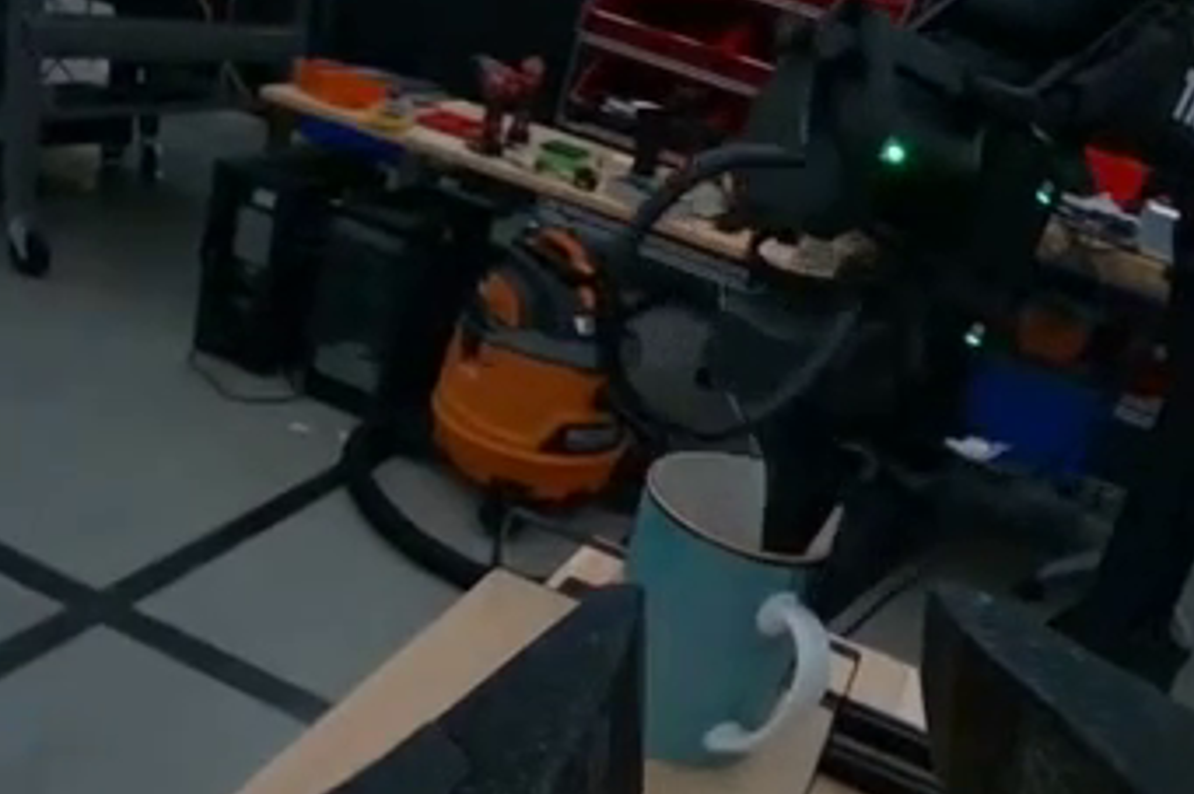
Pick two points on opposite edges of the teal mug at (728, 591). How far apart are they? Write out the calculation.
True span ≈ 13.1 cm
Edge pixels: (724, 455), (735, 755)
Span in pixels = √((735 − 724)² + (755 − 455)²) = 300 px
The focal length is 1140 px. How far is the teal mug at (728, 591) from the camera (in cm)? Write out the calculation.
Distance from the camera = focal length × true span ÷ span in pixels = 1140 × 13.1 ÷ 300 = 49.8 cm
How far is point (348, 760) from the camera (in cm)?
45.1
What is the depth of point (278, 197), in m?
2.806
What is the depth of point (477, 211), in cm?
299.0
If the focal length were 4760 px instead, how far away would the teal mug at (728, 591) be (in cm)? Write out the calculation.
Distance from the camera = focal length × true span ÷ span in pixels = 4760 × 13.1 ÷ 300 = 207.9 cm
